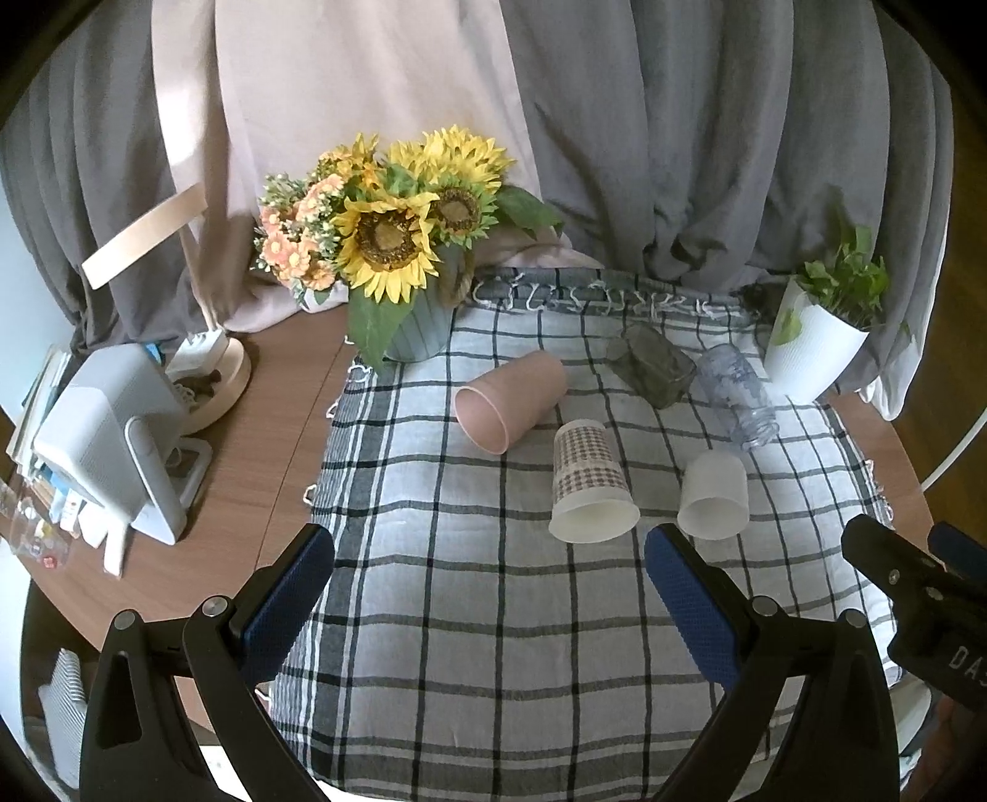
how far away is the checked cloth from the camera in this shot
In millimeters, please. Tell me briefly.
Close to 280 millimeters.
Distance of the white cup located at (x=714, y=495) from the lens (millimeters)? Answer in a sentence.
It's roughly 274 millimeters from the lens.
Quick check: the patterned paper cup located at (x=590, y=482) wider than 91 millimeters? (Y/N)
N
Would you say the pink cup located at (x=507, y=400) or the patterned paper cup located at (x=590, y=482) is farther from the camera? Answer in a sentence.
The pink cup is the more distant one.
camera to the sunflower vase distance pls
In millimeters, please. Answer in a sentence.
The depth is 286 millimeters.
